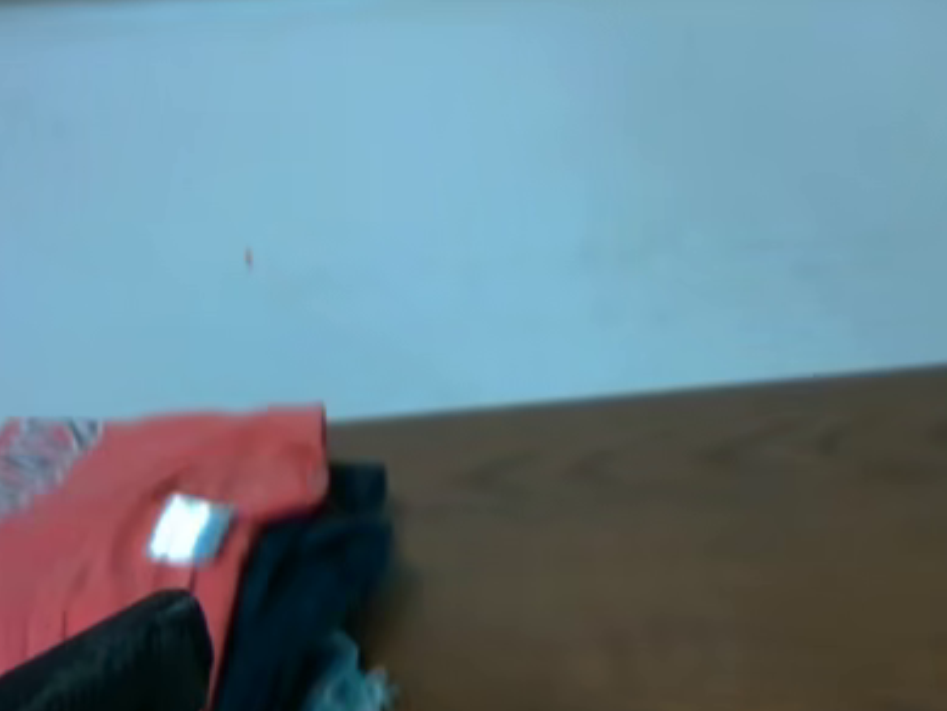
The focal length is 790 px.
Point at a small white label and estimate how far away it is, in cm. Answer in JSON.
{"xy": [193, 522], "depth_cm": 39.1}
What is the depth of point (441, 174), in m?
0.62
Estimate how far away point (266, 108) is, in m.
0.58
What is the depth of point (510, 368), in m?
0.71
